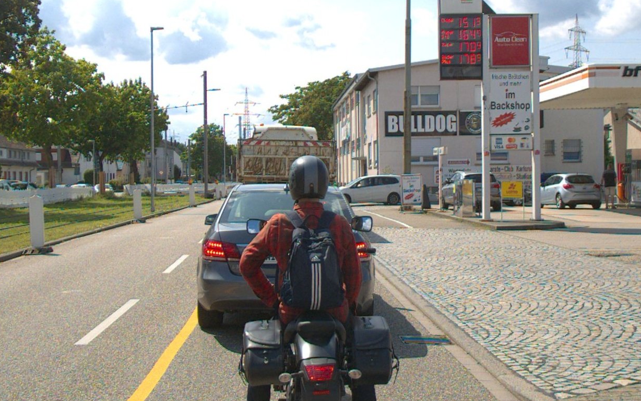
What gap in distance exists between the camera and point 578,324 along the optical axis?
8746 millimetres

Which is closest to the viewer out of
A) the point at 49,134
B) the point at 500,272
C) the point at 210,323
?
the point at 210,323

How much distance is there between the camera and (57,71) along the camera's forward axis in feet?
187

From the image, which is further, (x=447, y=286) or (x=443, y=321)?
(x=447, y=286)

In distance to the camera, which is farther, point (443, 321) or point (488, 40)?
point (488, 40)

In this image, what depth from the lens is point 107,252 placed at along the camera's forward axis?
17.9 meters

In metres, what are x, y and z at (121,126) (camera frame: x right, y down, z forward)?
(-17.34, -6.21, 73.18)

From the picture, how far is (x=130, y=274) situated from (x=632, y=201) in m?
27.9

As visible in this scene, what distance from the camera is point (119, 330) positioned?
8.70 meters

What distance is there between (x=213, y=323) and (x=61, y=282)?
5251 millimetres

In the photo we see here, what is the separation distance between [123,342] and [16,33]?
36.2 m

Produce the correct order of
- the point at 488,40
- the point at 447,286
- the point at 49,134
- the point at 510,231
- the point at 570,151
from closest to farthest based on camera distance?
1. the point at 447,286
2. the point at 510,231
3. the point at 488,40
4. the point at 49,134
5. the point at 570,151

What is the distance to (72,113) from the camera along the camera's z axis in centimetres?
5743

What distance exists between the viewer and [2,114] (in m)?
45.7

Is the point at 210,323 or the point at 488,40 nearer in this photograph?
the point at 210,323

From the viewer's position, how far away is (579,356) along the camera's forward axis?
7.31 meters

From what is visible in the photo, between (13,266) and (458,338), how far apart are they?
10.2 m

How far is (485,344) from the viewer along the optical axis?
26.1ft

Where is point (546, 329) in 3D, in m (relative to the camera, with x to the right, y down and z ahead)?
(2.26, 1.23, 8.53)

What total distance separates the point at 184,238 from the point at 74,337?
13.2 metres

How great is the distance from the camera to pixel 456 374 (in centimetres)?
697

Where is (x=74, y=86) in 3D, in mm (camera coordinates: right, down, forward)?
(-17404, -7668, 59210)

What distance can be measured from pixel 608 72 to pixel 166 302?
72.7 feet
